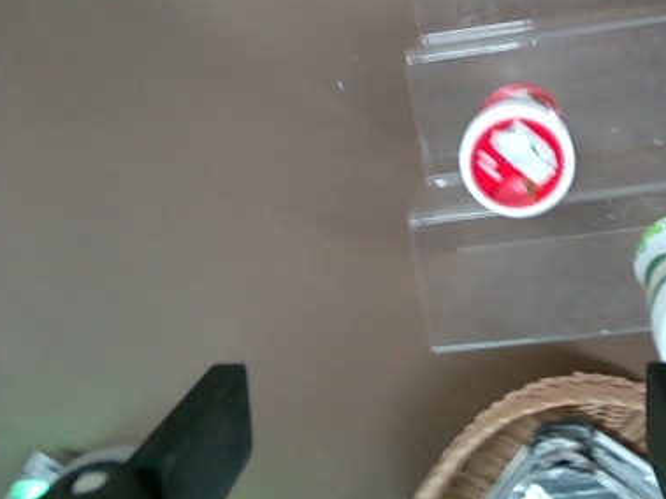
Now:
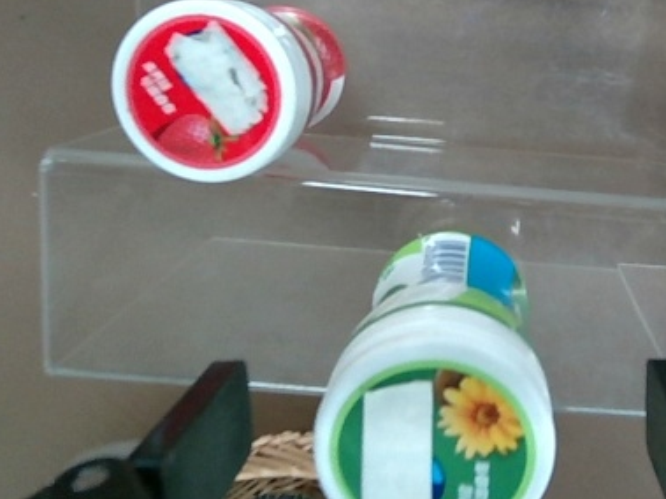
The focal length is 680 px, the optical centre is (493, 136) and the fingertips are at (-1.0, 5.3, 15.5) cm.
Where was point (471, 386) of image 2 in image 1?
out of view
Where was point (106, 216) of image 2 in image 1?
[451, 249]
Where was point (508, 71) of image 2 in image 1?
out of view
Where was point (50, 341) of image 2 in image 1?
[431, 331]
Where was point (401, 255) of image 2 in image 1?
[648, 235]
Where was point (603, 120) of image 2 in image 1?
out of view
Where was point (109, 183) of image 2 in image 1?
[453, 229]
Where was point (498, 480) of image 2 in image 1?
out of view
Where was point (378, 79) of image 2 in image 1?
[584, 118]
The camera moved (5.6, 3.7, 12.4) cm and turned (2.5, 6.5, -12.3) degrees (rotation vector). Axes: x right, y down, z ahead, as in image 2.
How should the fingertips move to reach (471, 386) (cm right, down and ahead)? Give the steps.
Same point in image 1: out of view, so can't triangulate
Estimated depth: about 14.8 cm
Right of the camera = (x - centre x) * depth / focal length = (471 - 493) * 14.8 / 680 = -0.5 cm
Down from the camera = (y - centre y) * depth / focal length = (386 - 136) * 14.8 / 680 = 5.4 cm
Offset = (right, down, depth) - fingertips = (-0.5, 5.4, 14.8) - (-1.0, 5.3, 15.5) = (0.5, 0.1, -0.7) cm
Is that point where the fingertips would close? yes
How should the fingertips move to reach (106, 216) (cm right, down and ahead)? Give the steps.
Same point in image 1: (451, 249)
Lens distortion: small
Without the rotation = (451, 249) rotated by (-2.5, -6.5, 12.3) degrees = (346, 261)
Parallax in x = 346 - 106 = 240 px
Pixels from centre = 346 - 493 = -147 px
Depth = (focal length * move right - pixels from centre * move ahead) / parallax = (680 * 5.6 - (-147) * 12.4) / 240 = (3808 - (-1822.8)) / 240 = 5630.8 / 240 = 23.5 cm
Right of the camera = (x - centre x) * depth / focal length = (106 - 493) * 23.5 / 680 = -13.4 cm
Down from the camera = (y - centre y) * depth / focal length = (216 - 136) * 23.5 / 680 = 2.8 cm
Offset = (right, down, depth) - fingertips = (-13.4, 2.8, 23.5) - (-1.0, 5.3, 15.5) = (-12.4, -2.5, 8.0) cm
Is that point where the fingertips would close? no
